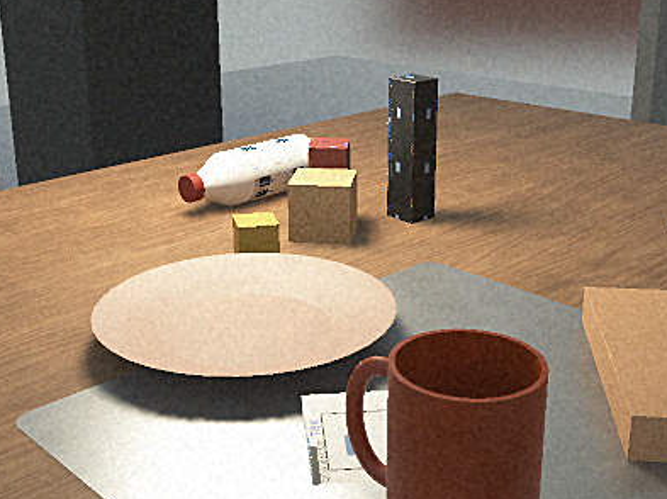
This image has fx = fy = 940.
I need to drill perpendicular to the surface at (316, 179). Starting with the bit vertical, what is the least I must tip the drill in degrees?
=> 2°
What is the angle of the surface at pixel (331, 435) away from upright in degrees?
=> 82°
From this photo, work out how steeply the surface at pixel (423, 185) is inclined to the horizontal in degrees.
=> 90°
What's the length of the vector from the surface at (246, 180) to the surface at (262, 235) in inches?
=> 7 inches
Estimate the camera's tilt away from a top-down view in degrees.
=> 70°
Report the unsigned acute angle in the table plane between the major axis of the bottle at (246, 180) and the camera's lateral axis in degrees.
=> 46°
